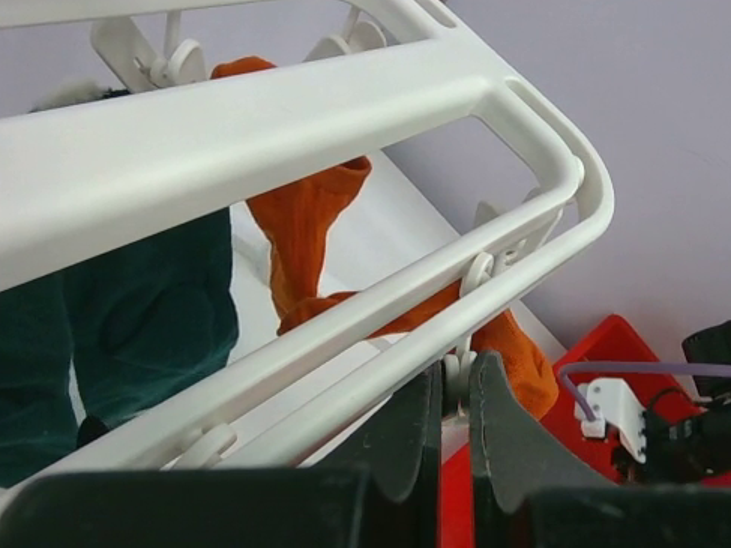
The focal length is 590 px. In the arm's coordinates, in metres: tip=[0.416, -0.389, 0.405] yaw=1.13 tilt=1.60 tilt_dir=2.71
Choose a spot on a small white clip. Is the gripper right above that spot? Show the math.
Small white clip: at (478, 272)
Going straight down, the gripper lands at: (457, 366)
Offset right in the image: about -0.008 m, after correcting for the viewing angle (in raw pixels, the point is right of the landing spot)
Offset up in the image: about 0.008 m
Image right, in the arm's axes = (cos(yaw), sin(yaw)) = (cos(1.13), sin(1.13)) = (0.427, 0.904)
Image up, in the arm's axes = (-sin(yaw), cos(yaw)) = (-0.904, 0.427)
Move = offset right * image right + offset up * image up = -0.008 * (0.427, 0.904) + 0.008 * (-0.904, 0.427) = (-0.011, -0.004) m
Target = tip + move = (0.416, -0.389) + (-0.011, -0.004) = (0.405, -0.393) m
Distance to move = sqrt((-0.011)^2 + (-0.004)^2) = 0.012 m
Lined up (within 0.02 m)? 0.012 < 0.02, so yes
